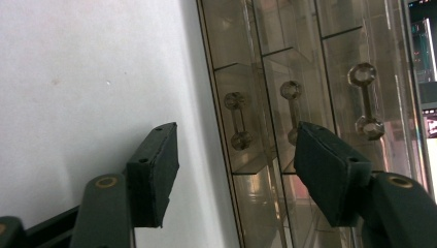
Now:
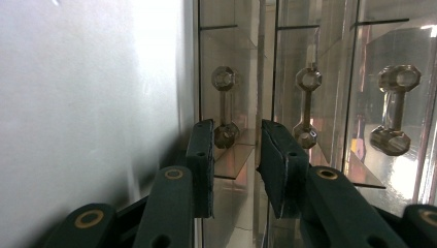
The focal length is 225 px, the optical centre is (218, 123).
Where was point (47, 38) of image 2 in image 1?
[106, 101]
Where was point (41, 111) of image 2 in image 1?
[106, 138]
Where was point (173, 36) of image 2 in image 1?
[185, 80]
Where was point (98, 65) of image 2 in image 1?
[133, 110]
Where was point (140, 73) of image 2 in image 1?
[162, 110]
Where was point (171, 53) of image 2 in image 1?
[185, 91]
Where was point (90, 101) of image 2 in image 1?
[130, 131]
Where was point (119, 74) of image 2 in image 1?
[147, 113]
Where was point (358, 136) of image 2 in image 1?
moved
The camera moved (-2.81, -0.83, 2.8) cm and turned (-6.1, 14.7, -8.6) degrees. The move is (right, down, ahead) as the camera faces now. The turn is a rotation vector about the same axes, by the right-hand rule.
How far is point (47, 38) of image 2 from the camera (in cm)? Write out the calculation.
Match in image 1: (106, 101)
Lens distortion: small
With the camera's turn undone = (106, 101) rotated by (6.1, -14.7, 8.6) degrees = (26, 45)
Shift in x = 26 - 47 = -21 px
Pixels from centre = 26 - 218 = -192 px
Depth = (focal length * move right - pixels from centre * move ahead) / shift = (225 * (-2.81) - (-192) * 2.8) / (-21) = (-632.25 - (-537.6)) / (-21) = -94.65 / (-21) = 4.5 cm
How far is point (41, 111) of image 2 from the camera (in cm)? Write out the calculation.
Match in image 1: (106, 138)
Lens distortion: small
With the camera's turn undone = (106, 138) rotated by (6.1, -14.7, 8.6) degrees = (22, 89)
Shift in y = 89 - 111 = -22 px
Pixels from centre = 89 - 123 = -34 px
Depth = (focal length * move down - pixels from centre * move ahead) / shift = (225 * (-0.83) - (-34) * 2.8) / (-22) = (-186.75 - (-95.2)) / (-22) = -91.55 / (-22) = 4.2 cm
